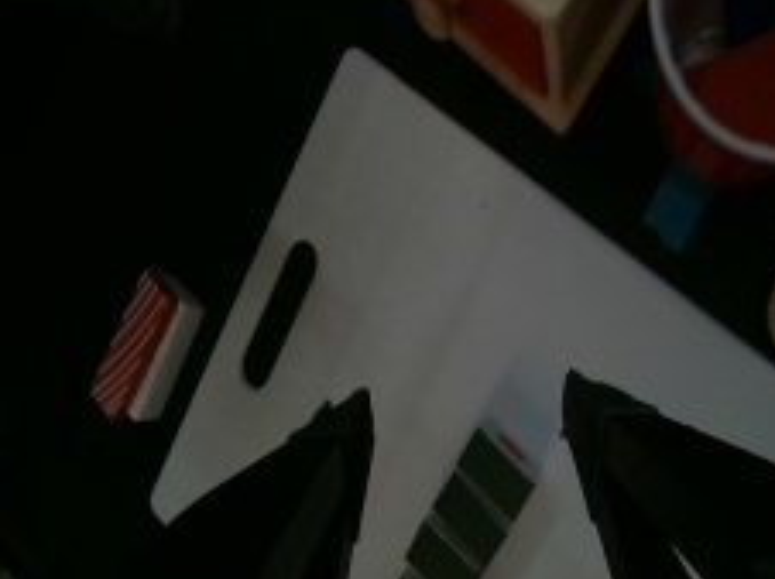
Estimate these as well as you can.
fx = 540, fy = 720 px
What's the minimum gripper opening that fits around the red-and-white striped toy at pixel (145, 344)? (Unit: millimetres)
47 millimetres.

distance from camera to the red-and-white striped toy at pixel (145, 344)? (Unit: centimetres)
36.0 centimetres.

